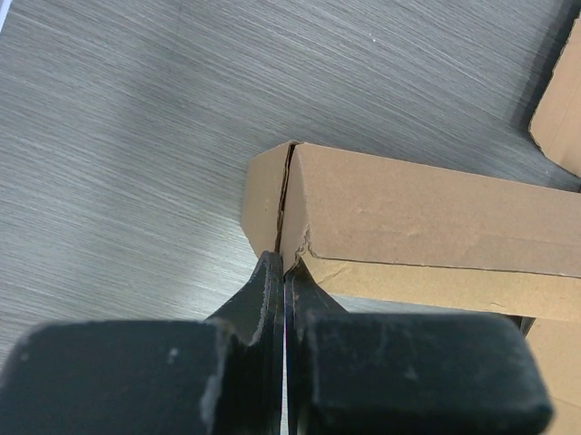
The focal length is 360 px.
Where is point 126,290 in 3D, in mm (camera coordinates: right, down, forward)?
(-144, 62, 310)

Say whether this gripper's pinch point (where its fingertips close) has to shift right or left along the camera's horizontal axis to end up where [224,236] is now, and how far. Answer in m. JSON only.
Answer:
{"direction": "left", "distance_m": 0.057}

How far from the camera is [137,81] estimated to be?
295 millimetres

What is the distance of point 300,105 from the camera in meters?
0.325

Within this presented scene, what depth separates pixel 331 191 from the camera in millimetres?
153

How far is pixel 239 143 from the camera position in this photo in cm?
31.7

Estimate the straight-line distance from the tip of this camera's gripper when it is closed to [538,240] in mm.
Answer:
129

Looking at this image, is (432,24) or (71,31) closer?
(71,31)

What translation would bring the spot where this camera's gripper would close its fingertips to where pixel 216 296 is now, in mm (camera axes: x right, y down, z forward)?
(-65, 53, 178)

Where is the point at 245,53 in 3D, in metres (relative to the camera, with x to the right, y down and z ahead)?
(-0.040, -0.145, 0.310)

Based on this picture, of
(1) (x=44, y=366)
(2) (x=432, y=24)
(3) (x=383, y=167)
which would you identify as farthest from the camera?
(2) (x=432, y=24)

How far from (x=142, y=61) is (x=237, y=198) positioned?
138 millimetres

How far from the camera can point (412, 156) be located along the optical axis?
1.159 ft

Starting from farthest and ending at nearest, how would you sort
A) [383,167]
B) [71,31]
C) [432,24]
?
[432,24] > [71,31] > [383,167]

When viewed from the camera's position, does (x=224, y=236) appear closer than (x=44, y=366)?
No

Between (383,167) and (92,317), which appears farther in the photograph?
(92,317)

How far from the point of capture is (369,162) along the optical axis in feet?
0.567

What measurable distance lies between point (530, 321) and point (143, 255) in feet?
1.351

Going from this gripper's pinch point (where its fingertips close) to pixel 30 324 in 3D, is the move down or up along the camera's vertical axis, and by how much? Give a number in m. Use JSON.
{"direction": "down", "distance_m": 0.071}

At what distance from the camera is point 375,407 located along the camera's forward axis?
1.16 inches

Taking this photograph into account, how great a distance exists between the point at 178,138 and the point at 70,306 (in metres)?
0.172

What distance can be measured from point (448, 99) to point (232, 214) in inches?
9.55

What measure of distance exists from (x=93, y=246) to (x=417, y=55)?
0.346 metres

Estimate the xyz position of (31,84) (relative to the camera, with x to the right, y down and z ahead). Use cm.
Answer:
(-20.6, -10.7, 27.9)

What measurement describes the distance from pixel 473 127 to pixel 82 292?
403mm

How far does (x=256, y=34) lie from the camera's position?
0.310m

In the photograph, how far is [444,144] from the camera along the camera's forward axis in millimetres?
359
